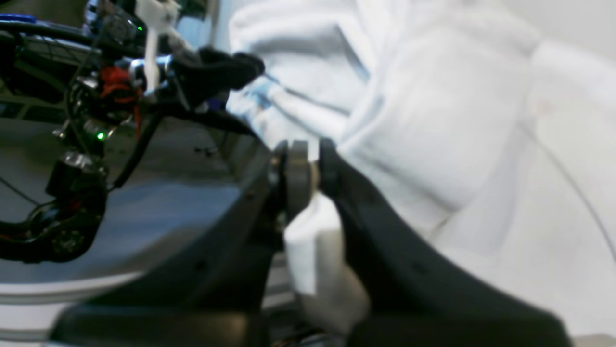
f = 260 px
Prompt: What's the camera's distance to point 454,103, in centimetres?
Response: 18.9 centimetres

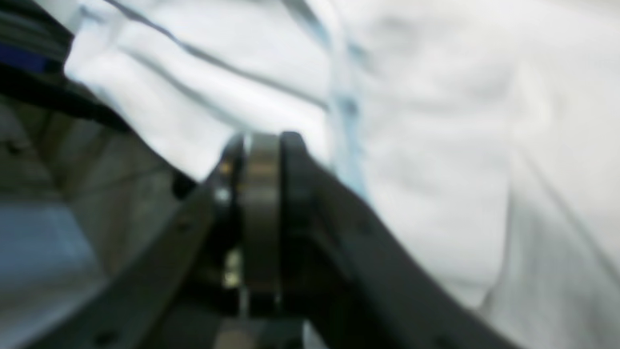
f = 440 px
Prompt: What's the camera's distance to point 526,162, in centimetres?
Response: 20.7 centimetres

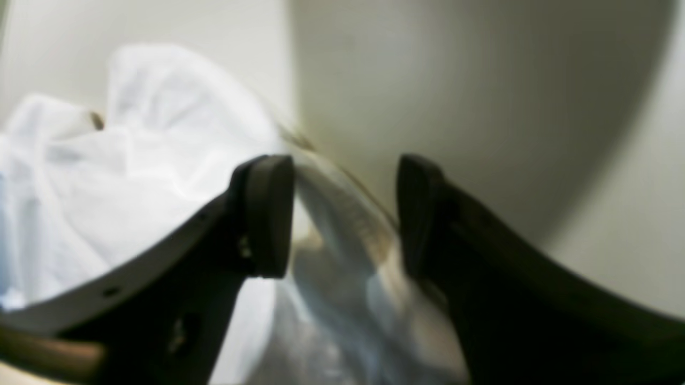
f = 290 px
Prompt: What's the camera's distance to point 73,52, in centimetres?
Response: 25.3 centimetres

